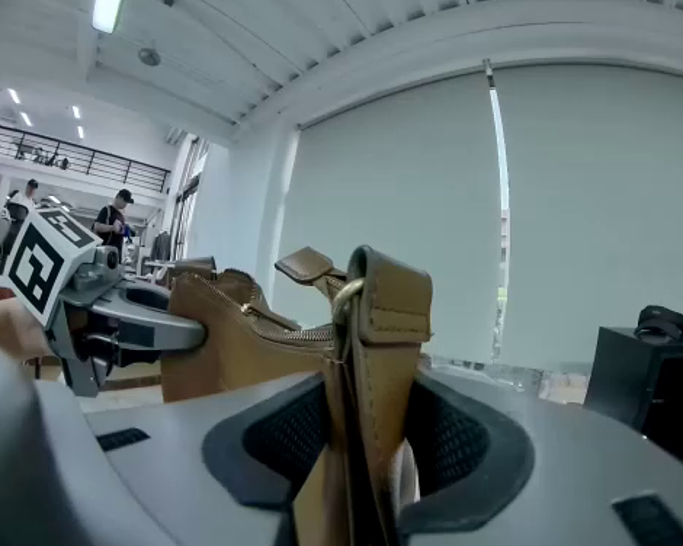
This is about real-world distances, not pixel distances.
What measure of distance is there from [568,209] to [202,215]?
12.828 feet

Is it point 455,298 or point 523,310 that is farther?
point 455,298

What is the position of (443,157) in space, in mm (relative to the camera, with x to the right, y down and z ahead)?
(609, -705, 1135)

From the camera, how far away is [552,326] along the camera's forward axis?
2.419 ft

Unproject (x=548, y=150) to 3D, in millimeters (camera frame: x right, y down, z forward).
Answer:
(1074, -647, 749)

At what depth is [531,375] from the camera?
3.519 feet

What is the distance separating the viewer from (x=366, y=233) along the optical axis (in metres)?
1.448

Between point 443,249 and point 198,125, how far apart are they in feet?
9.910

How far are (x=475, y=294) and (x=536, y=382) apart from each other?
867 mm

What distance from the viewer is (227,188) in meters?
2.485

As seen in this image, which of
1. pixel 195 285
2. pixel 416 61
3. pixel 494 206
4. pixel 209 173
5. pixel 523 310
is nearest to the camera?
pixel 195 285

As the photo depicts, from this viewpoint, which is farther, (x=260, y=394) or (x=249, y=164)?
(x=249, y=164)

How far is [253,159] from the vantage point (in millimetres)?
2147

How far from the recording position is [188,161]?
18.608 feet

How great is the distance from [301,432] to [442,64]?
75.41 inches

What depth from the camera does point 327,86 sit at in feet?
5.076

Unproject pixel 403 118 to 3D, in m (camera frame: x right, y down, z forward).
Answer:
(0.416, -1.109, 1.313)

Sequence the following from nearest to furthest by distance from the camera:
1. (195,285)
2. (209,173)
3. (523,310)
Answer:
(195,285) → (523,310) → (209,173)

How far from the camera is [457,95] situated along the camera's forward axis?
1.068 m

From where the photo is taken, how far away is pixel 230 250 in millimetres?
2236

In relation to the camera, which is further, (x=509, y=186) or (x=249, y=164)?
(x=249, y=164)

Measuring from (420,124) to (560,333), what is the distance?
149.4 centimetres

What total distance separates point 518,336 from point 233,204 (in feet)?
9.036
